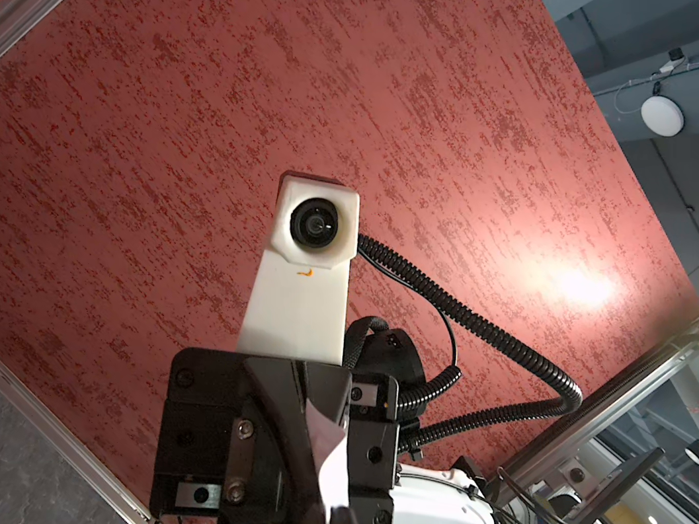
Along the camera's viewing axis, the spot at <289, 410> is 14.9 cm out.
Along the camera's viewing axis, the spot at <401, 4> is 66.9 cm out.
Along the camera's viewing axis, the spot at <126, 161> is 65.0 cm out.
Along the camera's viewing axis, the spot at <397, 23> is 67.3 cm out.
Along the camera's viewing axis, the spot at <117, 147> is 64.5 cm out.
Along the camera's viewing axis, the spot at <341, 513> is 8.8 cm out.
